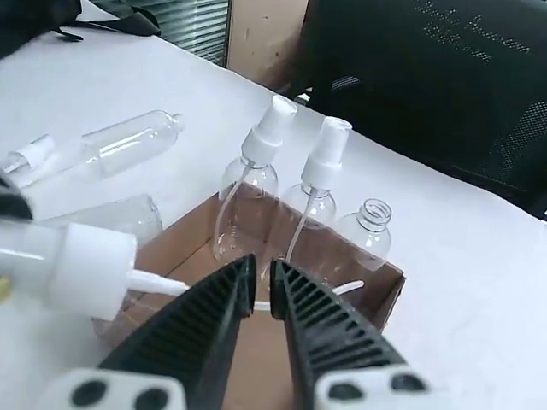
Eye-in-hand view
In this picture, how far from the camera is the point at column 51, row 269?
8.9 cm
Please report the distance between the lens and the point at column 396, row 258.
37.4 cm
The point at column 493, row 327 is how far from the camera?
33.8 cm
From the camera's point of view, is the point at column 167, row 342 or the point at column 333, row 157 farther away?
the point at column 333, row 157
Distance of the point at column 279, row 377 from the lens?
26.7 cm
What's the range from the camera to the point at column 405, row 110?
61.6 cm
